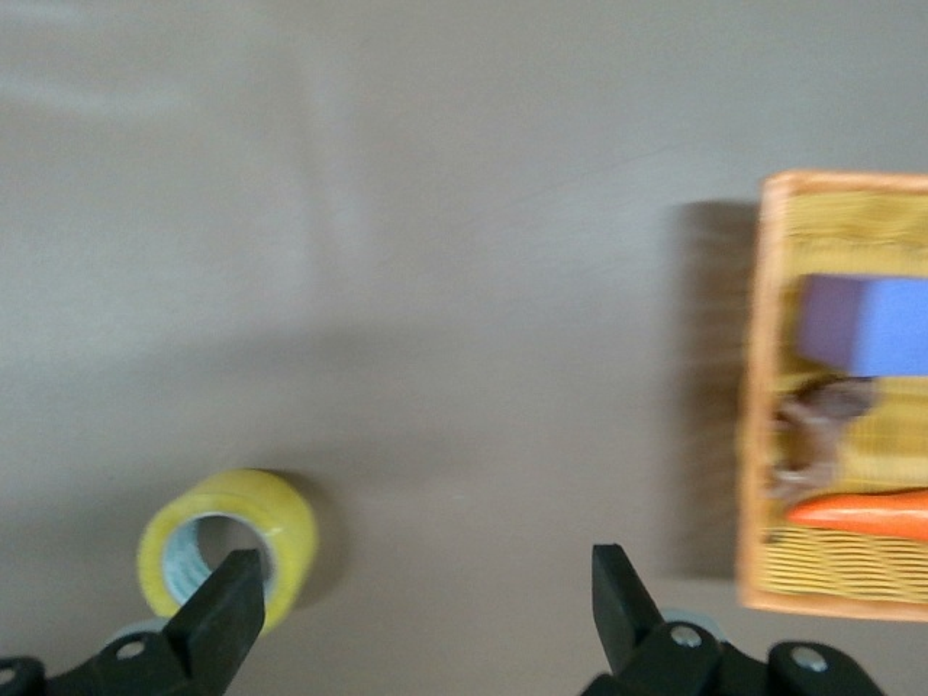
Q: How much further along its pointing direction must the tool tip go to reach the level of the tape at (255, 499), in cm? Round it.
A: 21 cm
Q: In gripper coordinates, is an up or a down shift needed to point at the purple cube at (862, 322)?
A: up
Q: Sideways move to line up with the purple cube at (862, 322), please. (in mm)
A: 252 mm right
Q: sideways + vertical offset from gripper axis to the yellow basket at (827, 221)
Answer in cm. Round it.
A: 25 cm right, then 12 cm up
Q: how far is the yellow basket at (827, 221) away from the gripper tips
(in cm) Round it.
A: 34 cm
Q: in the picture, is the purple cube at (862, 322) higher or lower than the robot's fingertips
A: higher
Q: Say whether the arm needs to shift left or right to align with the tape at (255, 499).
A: left
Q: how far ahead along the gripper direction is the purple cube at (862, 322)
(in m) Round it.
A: 0.18 m
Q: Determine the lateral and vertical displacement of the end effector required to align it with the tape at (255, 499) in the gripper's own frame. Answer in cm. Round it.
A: 13 cm left, then 6 cm down
